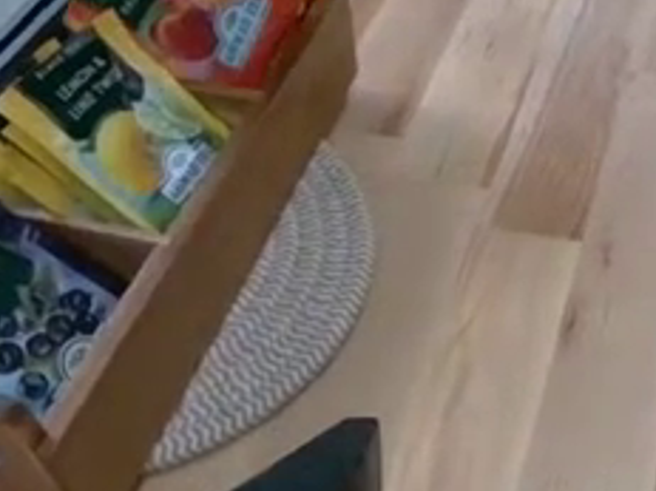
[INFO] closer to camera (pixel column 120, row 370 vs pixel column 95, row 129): Pixel column 120, row 370
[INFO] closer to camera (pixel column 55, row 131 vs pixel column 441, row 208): Pixel column 55, row 131
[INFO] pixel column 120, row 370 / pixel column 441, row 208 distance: 15.6 cm
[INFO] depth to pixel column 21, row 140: 32.2 cm
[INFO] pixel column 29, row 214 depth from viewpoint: 32.6 cm
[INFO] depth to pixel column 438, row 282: 35.9 cm
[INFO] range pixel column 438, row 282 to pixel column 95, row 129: 13.4 cm
